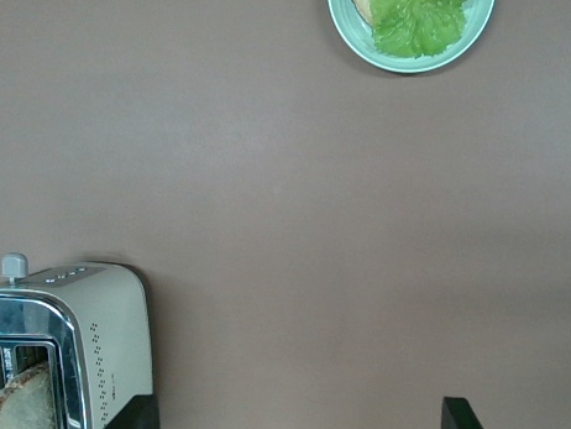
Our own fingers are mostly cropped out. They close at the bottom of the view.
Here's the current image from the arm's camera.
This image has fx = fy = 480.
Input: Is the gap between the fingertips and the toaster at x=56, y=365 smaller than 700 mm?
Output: Yes
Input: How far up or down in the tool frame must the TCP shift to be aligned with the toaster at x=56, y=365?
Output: Down by 90 mm
